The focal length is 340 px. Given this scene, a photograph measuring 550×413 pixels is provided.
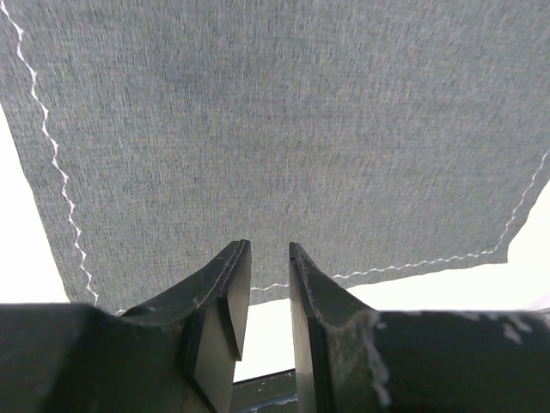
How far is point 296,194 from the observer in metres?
0.296

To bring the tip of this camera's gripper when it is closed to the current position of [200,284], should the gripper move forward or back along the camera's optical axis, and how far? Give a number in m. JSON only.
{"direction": "back", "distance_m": 0.058}

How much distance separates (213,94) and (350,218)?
0.176 metres

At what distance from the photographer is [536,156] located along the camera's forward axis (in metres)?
0.342

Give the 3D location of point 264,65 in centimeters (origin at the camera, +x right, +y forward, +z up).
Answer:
(-1.0, 22.6, 10.0)

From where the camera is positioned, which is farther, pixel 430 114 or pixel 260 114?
pixel 430 114

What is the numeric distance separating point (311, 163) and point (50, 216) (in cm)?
20.6

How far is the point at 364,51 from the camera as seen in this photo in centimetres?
23.8

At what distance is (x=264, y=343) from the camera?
1.318 ft

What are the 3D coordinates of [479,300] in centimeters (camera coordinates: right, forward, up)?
(28.8, 47.7, -12.8)

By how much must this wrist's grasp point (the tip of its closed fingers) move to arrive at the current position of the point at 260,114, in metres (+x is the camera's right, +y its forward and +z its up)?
(-0.009, 0.096, 0.088)

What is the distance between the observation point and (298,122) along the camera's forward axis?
25.6cm

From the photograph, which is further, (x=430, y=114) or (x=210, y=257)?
(x=210, y=257)

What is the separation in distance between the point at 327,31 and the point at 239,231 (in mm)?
175

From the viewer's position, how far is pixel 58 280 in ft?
0.910

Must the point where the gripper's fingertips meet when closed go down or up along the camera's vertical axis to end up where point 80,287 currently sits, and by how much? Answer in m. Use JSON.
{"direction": "down", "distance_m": 0.050}

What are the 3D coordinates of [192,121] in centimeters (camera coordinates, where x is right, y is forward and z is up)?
(-6.1, 23.6, 6.4)

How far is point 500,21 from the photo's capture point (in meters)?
0.252

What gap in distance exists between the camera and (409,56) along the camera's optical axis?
249 millimetres

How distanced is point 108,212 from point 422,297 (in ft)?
1.264

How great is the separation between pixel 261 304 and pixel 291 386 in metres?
0.180

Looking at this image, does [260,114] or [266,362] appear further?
[266,362]

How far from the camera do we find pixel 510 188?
0.359 metres

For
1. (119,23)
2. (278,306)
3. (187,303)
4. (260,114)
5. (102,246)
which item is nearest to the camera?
(187,303)

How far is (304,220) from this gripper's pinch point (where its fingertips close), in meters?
0.168

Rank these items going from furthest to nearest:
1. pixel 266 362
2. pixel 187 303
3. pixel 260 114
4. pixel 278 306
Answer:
pixel 266 362, pixel 278 306, pixel 260 114, pixel 187 303

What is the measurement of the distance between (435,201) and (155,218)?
0.889 feet
